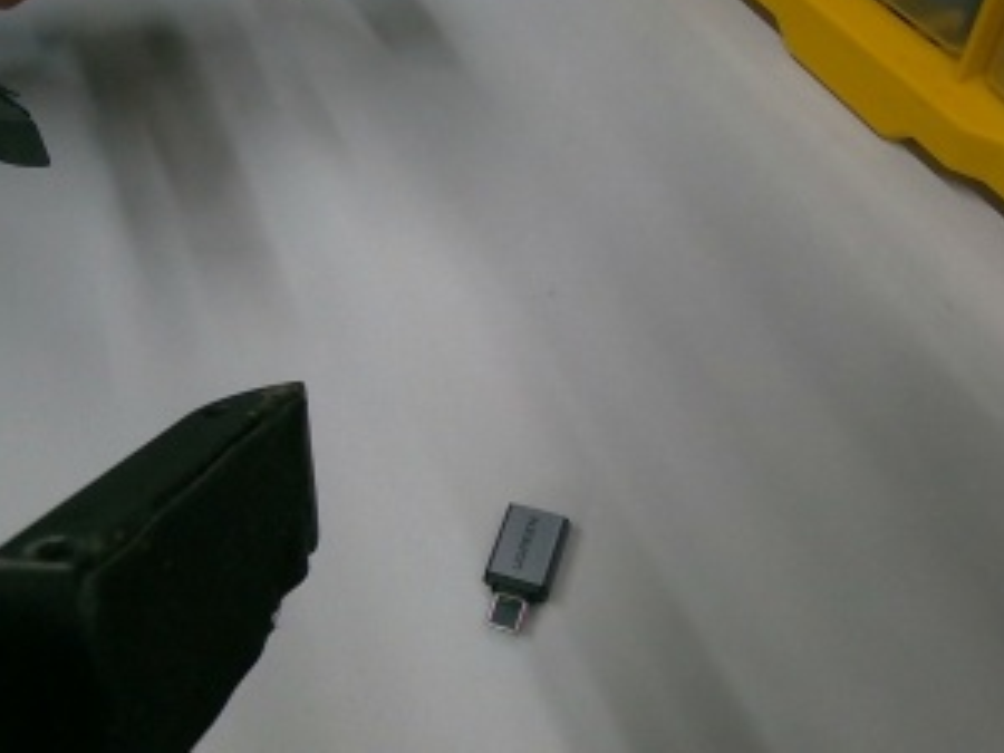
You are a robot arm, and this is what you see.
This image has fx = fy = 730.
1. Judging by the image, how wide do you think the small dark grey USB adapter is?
15 mm
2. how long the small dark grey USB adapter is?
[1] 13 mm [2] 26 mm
2
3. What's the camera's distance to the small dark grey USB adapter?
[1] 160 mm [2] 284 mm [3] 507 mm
1
